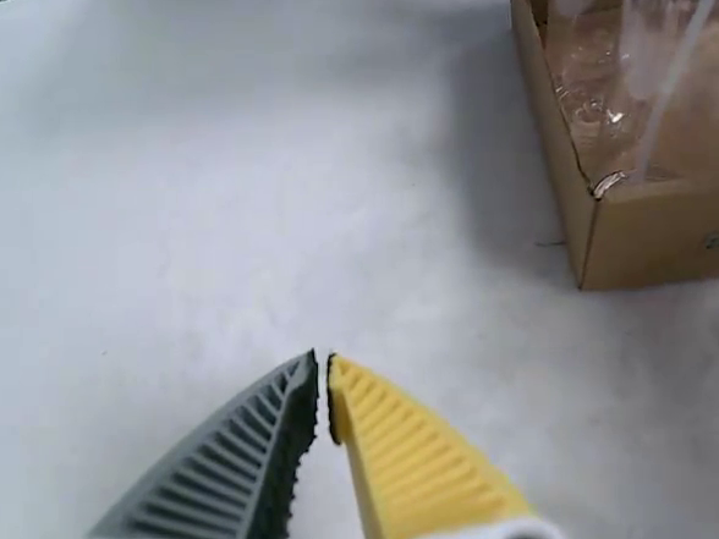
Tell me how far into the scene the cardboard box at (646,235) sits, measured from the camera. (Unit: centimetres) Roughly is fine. approx. 16 cm
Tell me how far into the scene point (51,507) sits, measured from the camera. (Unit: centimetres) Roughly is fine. approx. 19 cm
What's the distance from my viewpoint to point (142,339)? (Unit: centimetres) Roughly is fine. approx. 22 cm
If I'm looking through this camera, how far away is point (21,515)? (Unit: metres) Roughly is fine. approx. 0.19 m
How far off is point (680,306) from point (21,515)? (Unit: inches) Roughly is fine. approx. 9 in
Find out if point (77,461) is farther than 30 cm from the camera no
